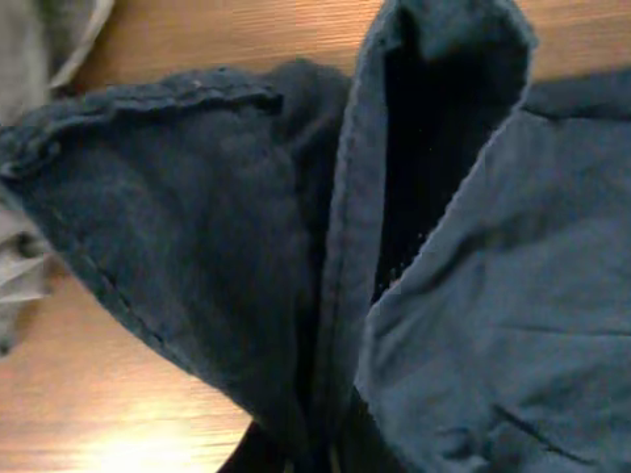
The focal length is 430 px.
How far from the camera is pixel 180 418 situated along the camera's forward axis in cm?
29.0

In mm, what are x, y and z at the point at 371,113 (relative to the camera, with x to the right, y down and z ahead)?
(14, -30, 104)

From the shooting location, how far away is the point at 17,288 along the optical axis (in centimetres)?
27.4

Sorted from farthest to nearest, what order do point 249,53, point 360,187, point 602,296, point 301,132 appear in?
point 249,53 > point 602,296 > point 301,132 > point 360,187

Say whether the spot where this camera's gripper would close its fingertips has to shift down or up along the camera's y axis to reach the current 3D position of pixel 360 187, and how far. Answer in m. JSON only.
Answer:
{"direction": "up", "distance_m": 0.046}

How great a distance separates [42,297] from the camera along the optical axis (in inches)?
11.67

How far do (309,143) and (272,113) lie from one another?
0.024 metres

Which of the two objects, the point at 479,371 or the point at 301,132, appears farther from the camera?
the point at 479,371

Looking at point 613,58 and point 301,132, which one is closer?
point 301,132

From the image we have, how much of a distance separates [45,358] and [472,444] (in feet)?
0.963

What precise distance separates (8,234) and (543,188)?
0.319 metres

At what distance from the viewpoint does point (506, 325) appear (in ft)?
0.829

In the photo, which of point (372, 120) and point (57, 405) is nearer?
point (372, 120)

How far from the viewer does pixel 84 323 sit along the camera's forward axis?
0.968ft

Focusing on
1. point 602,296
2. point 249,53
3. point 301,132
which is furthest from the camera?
point 249,53

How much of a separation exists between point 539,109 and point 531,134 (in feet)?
0.055

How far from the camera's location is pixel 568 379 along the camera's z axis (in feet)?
0.820

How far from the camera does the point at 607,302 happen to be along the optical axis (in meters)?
0.248

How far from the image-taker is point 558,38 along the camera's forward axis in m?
0.257

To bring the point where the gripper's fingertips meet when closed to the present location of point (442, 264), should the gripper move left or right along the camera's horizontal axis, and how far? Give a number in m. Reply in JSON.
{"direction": "right", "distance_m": 0.077}

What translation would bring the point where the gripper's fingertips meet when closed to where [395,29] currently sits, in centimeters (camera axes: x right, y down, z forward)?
(2.0, -8.6, 1.1)

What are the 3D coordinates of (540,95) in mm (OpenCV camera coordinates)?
(136, -85, 254)

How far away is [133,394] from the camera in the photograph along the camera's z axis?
0.961 feet

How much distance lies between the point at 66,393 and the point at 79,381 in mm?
14

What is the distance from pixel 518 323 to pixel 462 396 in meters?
0.056

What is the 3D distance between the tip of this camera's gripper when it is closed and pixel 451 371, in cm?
19.2

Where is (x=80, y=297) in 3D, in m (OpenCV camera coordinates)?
(-0.163, 0.042, 0.295)
